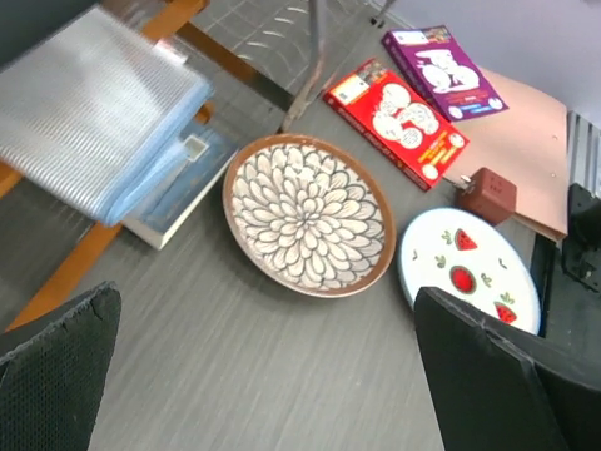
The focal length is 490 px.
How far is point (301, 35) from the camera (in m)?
0.669
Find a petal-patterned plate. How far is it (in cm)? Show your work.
Pixel: (309, 214)
Endpoints: (242, 149), (374, 281)
Apparent size = √((374 − 242)² + (281 − 149)²) = 187 px
Physical size ≈ 20.5 cm
Depth = focal length × physical size / apparent size = 490 × 20.5 / 187 = 53.7 cm
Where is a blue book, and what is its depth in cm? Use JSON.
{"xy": [209, 149], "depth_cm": 52.3}
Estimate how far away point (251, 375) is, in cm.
46.6
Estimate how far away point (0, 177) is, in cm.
30.5
